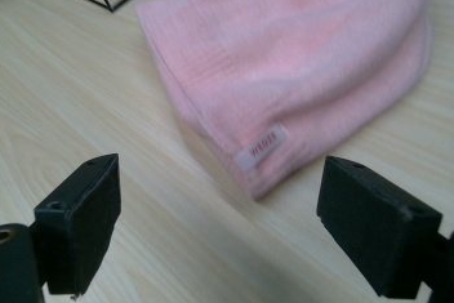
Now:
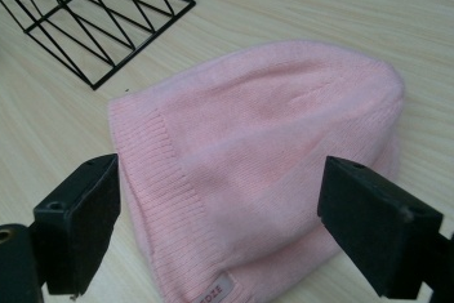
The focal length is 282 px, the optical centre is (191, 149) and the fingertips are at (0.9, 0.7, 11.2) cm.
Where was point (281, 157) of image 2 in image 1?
[321, 29]
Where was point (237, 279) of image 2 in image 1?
[289, 129]
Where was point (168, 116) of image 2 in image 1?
[201, 6]
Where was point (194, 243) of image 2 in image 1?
[243, 98]
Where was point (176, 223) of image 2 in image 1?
[219, 92]
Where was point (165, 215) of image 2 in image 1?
[207, 89]
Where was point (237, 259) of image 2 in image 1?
[293, 105]
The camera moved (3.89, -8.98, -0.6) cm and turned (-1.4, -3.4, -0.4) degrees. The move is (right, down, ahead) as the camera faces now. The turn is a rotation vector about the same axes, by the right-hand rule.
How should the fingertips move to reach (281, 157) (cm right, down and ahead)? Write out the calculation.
Same point in image 1: (321, 29)
Lens distortion: small
With the camera's turn undone = (321, 29) rotated by (1.4, 3.4, 0.4) degrees = (344, 18)
Parallax in y = 18 - 157 = -139 px
Pixels from centre = 18 - 149 = -131 px
Depth = (focal length * move down - pixels from centre * move ahead) / parallax = (282 * (-8.98) - (-131) * (-0.6)) / (-139) = (-2532.36 - 78.6) / (-139) = -2610.96 / (-139) = 18.8 cm
Right of the camera = (x - centre x) * depth / focal length = (281 - 191) * 18.8 / 282 = 6.0 cm
Down from the camera = (y - centre y) * depth / focal length = (157 - 149) * 18.8 / 282 = 0.5 cm
From the fingertips = (right, down, depth) - fingertips = (6.0, 0.5, 18.8) - (0.9, 0.7, 11.2) = (5.1, -0.2, 7.6) cm
Between the fingers? no
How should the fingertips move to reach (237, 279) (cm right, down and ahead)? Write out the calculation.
Same point in image 1: (289, 129)
Lens distortion: small
With the camera's turn undone = (289, 129) rotated by (1.4, 3.4, 0.4) degrees = (309, 122)
Parallax in y = 122 - 279 = -157 px
Pixels from centre = 122 - 149 = -27 px
Depth = (focal length * move down - pixels from centre * move ahead) / parallax = (282 * (-8.98) - (-27) * (-0.6)) / (-157) = (-2532.36 - 16.2) / (-157) = -2548.56 / (-157) = 16.2 cm
Right of the camera = (x - centre x) * depth / focal length = (237 - 191) * 16.2 / 282 = 2.6 cm
Down from the camera = (y - centre y) * depth / focal length = (279 - 149) * 16.2 / 282 = 7.5 cm
From the fingertips = (right, down, depth) - fingertips = (2.6, 7.5, 16.2) - (0.9, 0.7, 11.2) = (1.7, 6.8, 5.0) cm
Between the fingers? no
